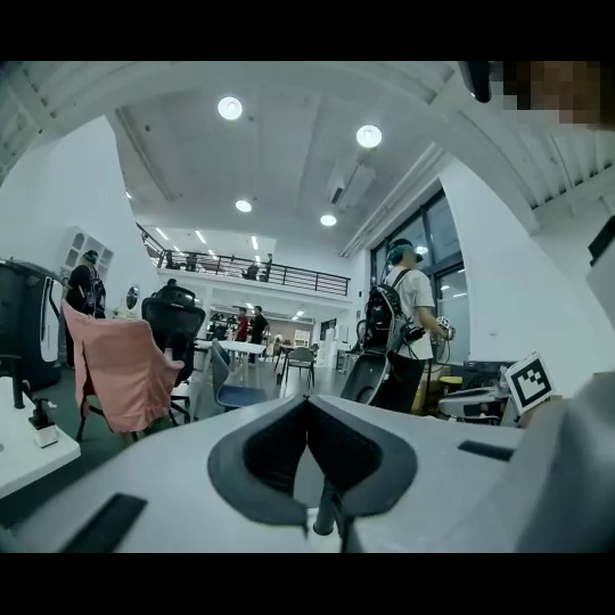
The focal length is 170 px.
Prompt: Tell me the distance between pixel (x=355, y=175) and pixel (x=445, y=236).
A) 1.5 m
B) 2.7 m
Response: B) 2.7 m

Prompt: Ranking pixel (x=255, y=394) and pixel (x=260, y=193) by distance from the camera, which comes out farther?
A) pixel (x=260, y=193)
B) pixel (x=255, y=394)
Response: A) pixel (x=260, y=193)

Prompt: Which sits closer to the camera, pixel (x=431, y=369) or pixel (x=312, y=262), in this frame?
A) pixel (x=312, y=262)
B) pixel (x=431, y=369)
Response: B) pixel (x=431, y=369)

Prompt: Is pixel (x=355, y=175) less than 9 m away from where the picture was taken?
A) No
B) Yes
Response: B) Yes

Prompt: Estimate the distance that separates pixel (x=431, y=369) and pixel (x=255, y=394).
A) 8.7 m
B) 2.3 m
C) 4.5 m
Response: B) 2.3 m

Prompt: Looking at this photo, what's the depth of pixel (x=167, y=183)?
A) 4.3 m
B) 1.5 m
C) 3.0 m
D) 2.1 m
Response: A) 4.3 m

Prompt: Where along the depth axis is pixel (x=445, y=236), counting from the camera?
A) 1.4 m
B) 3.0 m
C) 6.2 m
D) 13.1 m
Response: B) 3.0 m

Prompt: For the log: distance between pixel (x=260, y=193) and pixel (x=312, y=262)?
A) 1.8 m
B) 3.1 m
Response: B) 3.1 m

